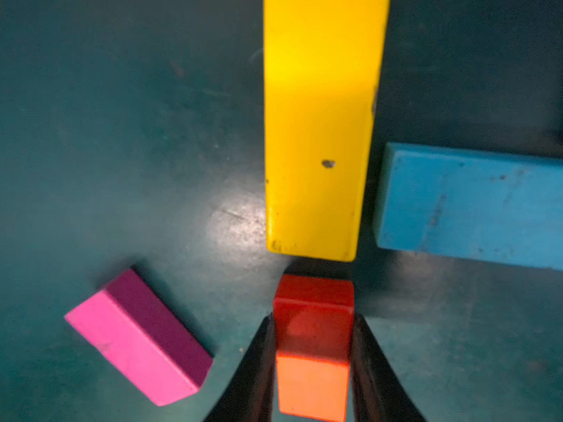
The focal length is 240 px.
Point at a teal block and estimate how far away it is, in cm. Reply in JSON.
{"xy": [511, 211], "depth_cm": 6.9}
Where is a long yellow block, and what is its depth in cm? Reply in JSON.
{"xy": [318, 128], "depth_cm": 6.8}
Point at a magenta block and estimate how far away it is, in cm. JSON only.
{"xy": [135, 340], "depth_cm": 10.2}
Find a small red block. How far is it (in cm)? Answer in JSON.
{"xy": [314, 328], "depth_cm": 8.8}
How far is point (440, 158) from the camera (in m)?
0.067
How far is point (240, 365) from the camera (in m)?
0.071
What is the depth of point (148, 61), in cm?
7.9
